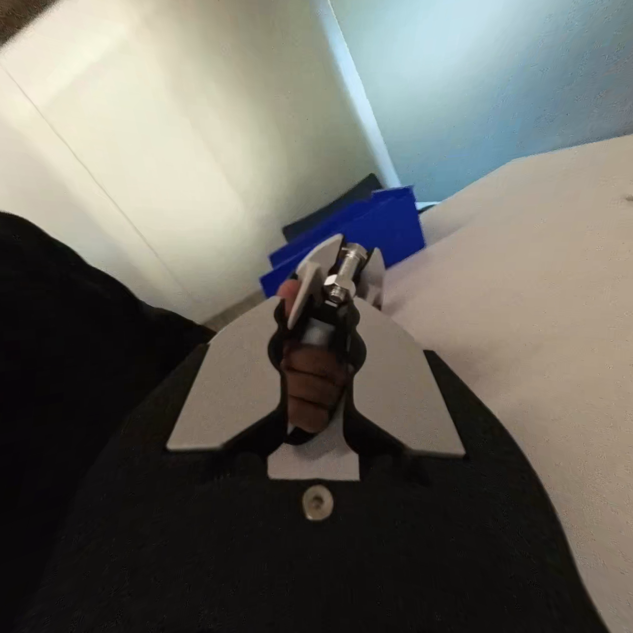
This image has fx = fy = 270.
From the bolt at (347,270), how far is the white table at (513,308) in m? 0.172m
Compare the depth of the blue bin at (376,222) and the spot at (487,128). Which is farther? the spot at (487,128)
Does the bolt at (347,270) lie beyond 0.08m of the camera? yes
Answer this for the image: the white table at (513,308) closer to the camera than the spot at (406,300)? yes
